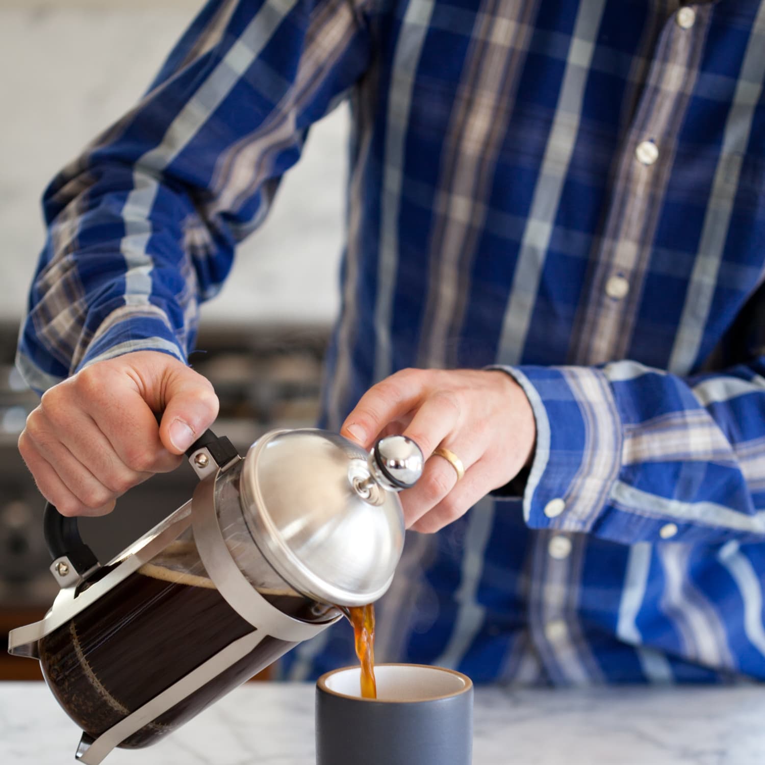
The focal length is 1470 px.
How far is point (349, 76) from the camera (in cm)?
118.0
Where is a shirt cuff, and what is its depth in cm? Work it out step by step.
Pixel: (569, 445)
Opposite edges: (569, 367), (570, 531)
Size in the image = sqrt((570 - 569)^2 + (531 - 367)^2) = 164 px
Physical size ≈ 11.0 cm
Distance = focal length * physical size / size in the image = 1470 * 11.0 / 164 = 98.6 cm
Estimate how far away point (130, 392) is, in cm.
83.1
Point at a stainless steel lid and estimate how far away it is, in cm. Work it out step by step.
Pixel: (329, 510)
Opposite edges: (272, 432), (387, 588)
Size in the image = sqrt((387 - 272)^2 + (588 - 432)^2) = 194 px
Physical size ≈ 10.1 cm
Distance = focal length * physical size / size in the image = 1470 * 10.1 / 194 = 76.5 cm
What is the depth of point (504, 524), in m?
1.206
